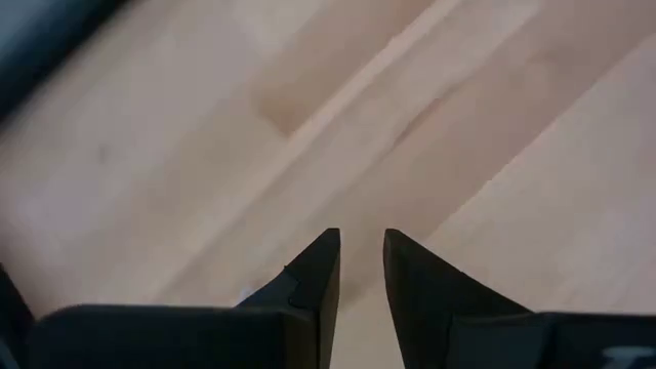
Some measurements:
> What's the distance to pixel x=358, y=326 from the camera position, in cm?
About 17.1 centimetres
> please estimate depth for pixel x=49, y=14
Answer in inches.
About 8.5 inches
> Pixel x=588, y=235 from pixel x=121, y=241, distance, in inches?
About 10.0 inches
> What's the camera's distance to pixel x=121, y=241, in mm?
About 196 millimetres
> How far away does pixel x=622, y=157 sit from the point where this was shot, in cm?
About 16.6 centimetres
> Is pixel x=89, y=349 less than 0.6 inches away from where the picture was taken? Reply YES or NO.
NO
